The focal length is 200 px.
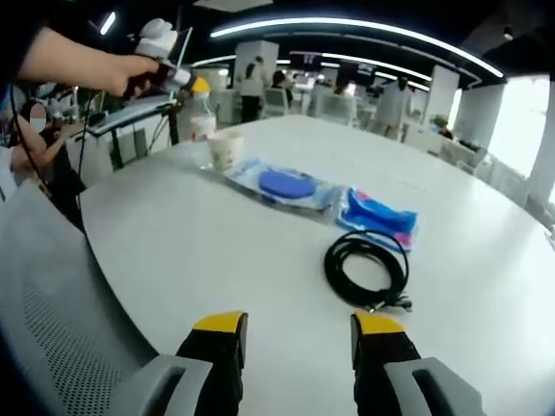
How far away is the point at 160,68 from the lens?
0.775 ft

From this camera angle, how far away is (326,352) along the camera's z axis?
0.476 ft

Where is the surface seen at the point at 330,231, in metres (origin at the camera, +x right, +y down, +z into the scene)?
(0.076, 0.034, 0.286)

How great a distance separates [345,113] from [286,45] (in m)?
3.633

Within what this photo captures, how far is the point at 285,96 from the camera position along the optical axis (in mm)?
2557

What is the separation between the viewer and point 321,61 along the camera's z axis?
274.9cm

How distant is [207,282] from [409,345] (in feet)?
0.654

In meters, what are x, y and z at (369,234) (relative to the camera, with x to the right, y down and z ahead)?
(0.135, 0.039, 0.277)

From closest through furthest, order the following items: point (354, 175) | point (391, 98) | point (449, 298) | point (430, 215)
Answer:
point (449, 298), point (430, 215), point (354, 175), point (391, 98)

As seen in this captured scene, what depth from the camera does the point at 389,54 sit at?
360.8 centimetres

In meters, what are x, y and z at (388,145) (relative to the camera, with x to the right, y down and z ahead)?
(0.485, -0.282, 0.775)

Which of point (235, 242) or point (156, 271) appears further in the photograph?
point (235, 242)

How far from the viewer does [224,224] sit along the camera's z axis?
0.287 m

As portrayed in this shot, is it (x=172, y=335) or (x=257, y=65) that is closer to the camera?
(x=172, y=335)

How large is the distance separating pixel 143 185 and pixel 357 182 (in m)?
0.478

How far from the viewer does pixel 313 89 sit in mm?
3075

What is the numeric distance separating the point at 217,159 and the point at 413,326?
43.7 centimetres

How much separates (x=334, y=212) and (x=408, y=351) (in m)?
0.258

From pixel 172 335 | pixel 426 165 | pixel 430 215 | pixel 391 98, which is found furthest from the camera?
pixel 391 98

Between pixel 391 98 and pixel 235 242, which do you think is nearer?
pixel 235 242

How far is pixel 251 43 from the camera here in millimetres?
3754

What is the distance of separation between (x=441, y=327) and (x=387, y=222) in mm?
181

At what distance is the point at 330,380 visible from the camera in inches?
4.79
